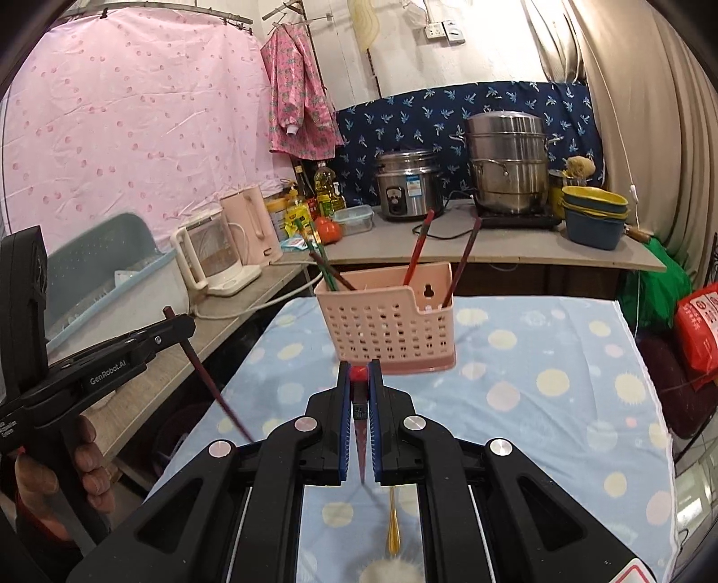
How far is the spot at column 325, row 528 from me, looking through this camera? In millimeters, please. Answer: 220 mm.
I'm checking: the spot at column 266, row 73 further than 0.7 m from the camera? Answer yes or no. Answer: Yes.
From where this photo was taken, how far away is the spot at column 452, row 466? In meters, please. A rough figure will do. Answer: 0.06 m.
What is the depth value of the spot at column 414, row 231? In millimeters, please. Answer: 861 mm.
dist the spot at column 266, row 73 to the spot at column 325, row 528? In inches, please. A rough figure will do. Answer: 62 in.
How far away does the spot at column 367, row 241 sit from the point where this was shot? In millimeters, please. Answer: 883 mm.
